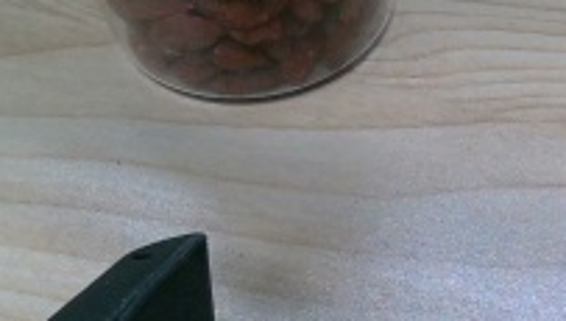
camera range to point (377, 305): 10.3 centimetres
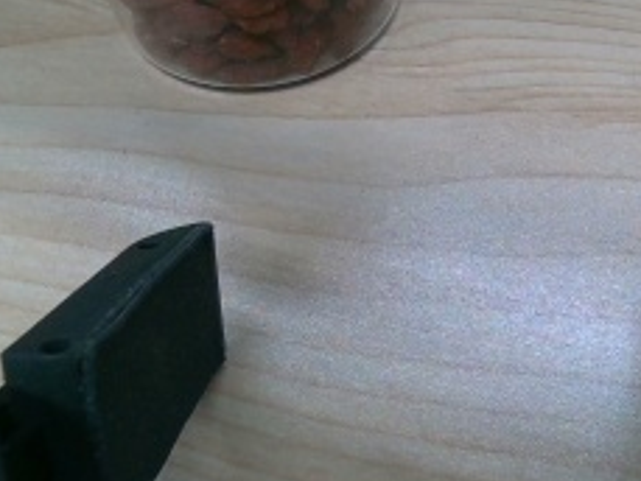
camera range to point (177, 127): 12.8 centimetres
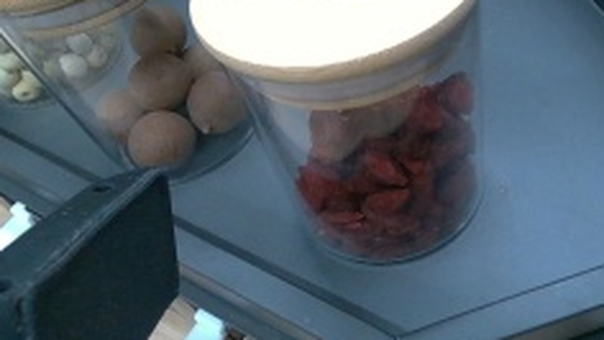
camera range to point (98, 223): 7.7 centimetres
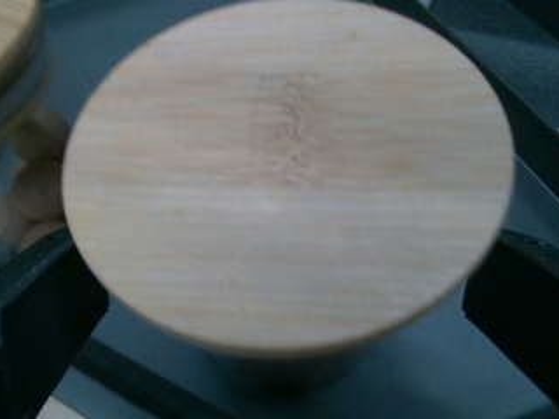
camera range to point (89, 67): 19.9 centimetres
